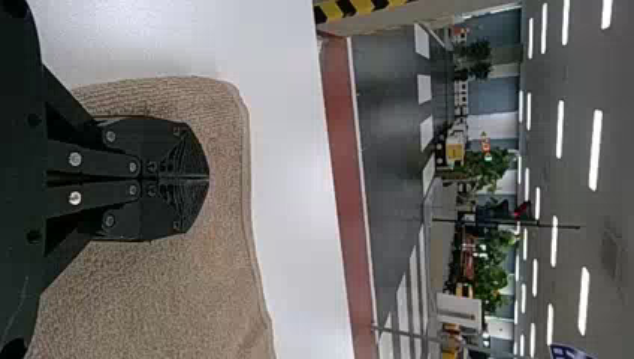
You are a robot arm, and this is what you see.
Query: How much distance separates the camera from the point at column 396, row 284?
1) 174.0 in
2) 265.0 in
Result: 1) 174.0 in
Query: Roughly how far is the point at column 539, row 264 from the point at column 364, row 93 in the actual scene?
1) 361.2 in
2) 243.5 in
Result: 1) 361.2 in
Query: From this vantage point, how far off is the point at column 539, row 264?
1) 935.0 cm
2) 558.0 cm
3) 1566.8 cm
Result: 1) 935.0 cm
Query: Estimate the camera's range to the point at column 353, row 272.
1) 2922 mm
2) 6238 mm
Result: 1) 2922 mm
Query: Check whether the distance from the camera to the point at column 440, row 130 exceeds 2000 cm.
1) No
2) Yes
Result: 1) No
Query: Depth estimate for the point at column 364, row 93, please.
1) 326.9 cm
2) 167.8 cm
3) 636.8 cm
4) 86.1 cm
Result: 1) 326.9 cm
